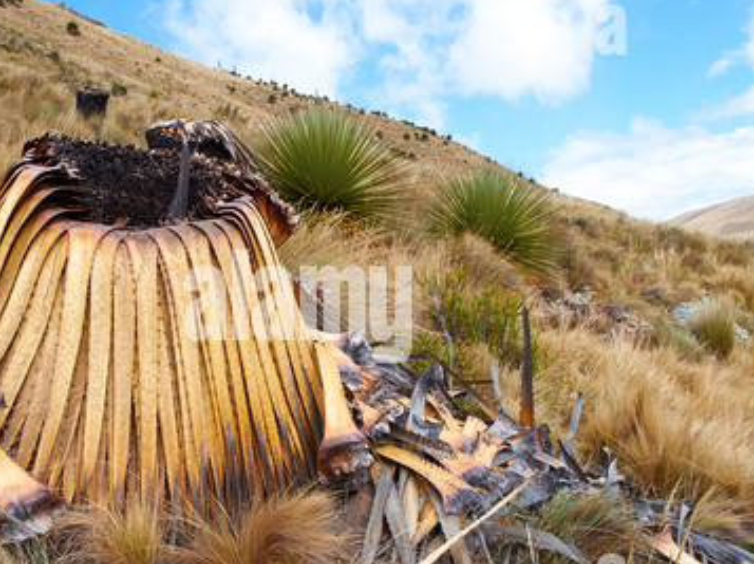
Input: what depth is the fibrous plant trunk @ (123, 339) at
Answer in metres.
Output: roughly 1.214 m
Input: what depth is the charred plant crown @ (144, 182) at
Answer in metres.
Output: roughly 1.627 m
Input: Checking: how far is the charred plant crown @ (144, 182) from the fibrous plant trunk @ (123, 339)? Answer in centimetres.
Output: roughly 56.7 cm
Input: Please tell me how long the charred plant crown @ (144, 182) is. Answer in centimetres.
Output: roughly 67.0 cm
